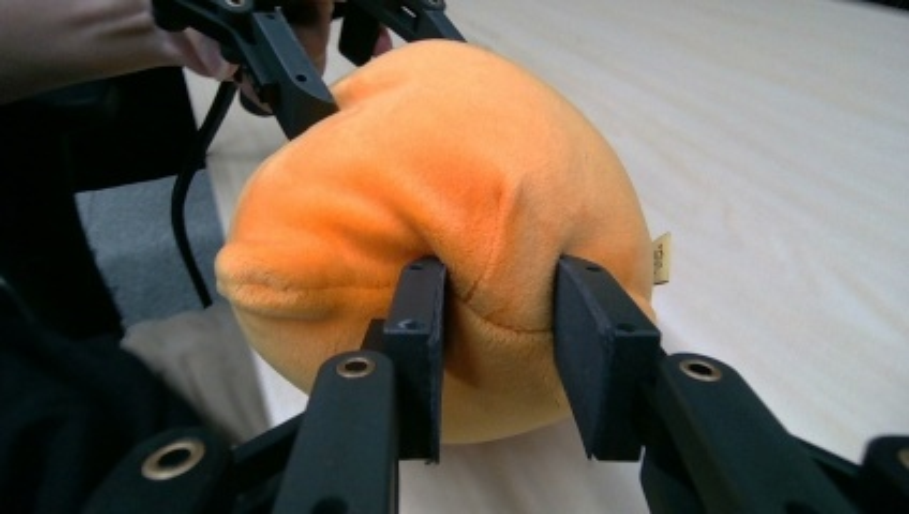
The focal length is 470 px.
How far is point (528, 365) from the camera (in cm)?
10.2
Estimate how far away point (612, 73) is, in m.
0.383
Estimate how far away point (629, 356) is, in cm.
7.1
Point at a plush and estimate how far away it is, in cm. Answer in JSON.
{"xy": [459, 170], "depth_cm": 9.7}
